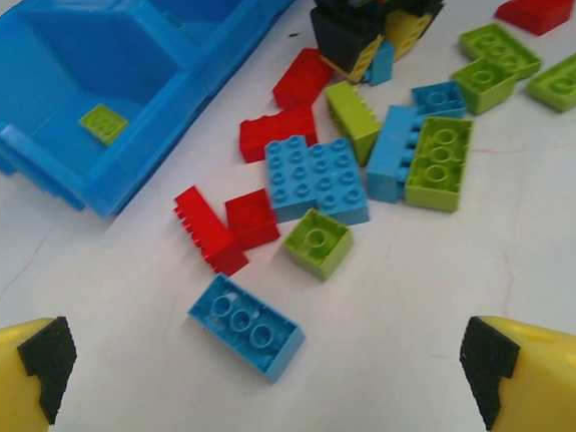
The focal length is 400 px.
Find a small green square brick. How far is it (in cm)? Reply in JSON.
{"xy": [319, 244], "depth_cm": 25.5}
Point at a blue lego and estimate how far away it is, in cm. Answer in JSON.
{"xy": [249, 327], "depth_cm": 22.3}
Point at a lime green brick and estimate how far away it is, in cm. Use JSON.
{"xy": [436, 171], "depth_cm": 25.3}
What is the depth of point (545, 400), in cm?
6.8
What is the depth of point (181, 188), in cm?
33.8
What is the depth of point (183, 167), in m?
0.354
